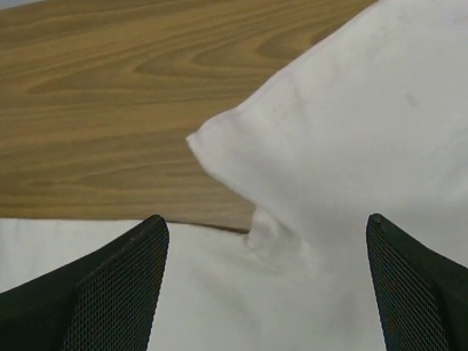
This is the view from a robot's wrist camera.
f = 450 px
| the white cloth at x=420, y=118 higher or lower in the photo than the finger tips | higher |
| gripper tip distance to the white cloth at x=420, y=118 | 132 millimetres |
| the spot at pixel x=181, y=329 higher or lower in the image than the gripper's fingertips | lower |
